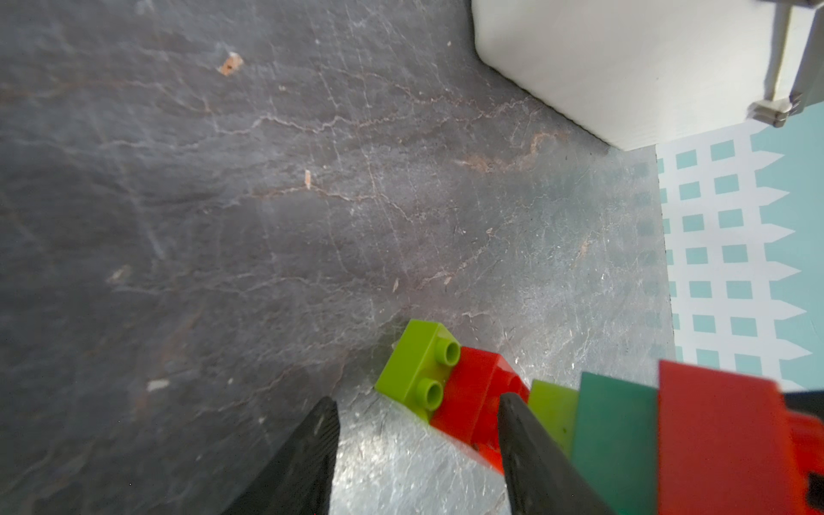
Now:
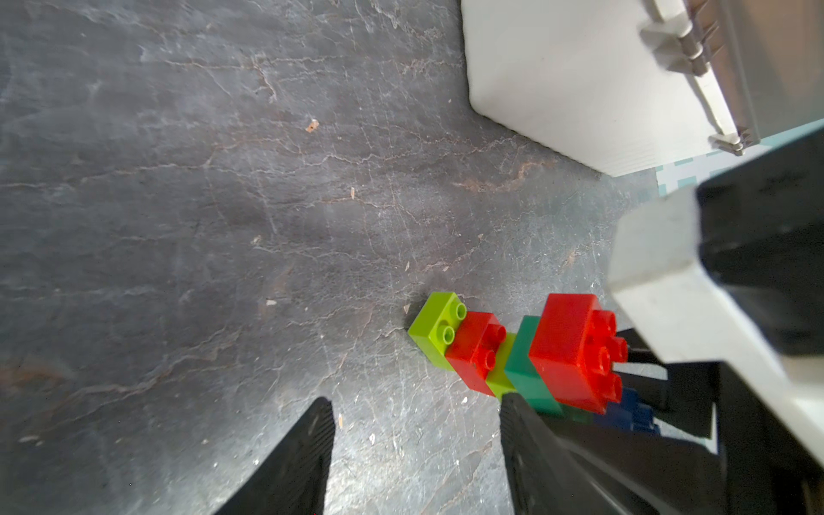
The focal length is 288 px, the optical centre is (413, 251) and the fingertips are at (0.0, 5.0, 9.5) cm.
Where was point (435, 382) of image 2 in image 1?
[436, 439]
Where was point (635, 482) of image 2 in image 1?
out of view
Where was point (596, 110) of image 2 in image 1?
[640, 63]
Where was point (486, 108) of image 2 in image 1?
[497, 56]
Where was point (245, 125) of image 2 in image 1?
[81, 52]
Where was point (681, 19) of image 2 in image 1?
out of view
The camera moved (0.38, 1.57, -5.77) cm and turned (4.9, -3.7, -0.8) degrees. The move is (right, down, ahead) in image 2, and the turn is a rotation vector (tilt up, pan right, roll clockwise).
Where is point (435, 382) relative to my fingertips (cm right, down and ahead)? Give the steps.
Match in image 1: (436, 439)
Lens distortion: small
Corrected for the turn = (436, 439) rotated by (-4.9, 3.7, 0.8) degrees = (454, 478)
Shift in y = 478 - 382 = 96 px
Pixels from centre = 478 - 251 = 227 px
Depth = (focal length · move down - pixels from centre · move ahead) / shift = (288 · 1.57 - 227 · (-5.77)) / 96 = (452.16 - (-1309.79)) / 96 = 1761.95 / 96 = 18.4 cm
Right of the camera ≈ 1.4 cm
Down from the camera ≈ 7.8 cm
Offset = (right, down, depth) - fingertips = (1.4, 7.8, 18.4) - (0.0, 5.0, 9.5) = (1.4, 2.8, 8.9) cm
Would closing now pinch that exact spot? no
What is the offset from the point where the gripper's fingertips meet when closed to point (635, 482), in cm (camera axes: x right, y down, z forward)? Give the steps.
Match in image 1: out of view, so can't triangulate
Estimated depth ≈ 10.3 cm
Right of the camera ≈ 8.0 cm
Down from the camera ≈ 7.8 cm
Offset = (right, down, depth) - fingertips = (8.0, 7.8, 10.3) - (0.0, 5.0, 9.5) = (8.0, 2.8, 0.8) cm
Would closing now pinch that exact spot? no
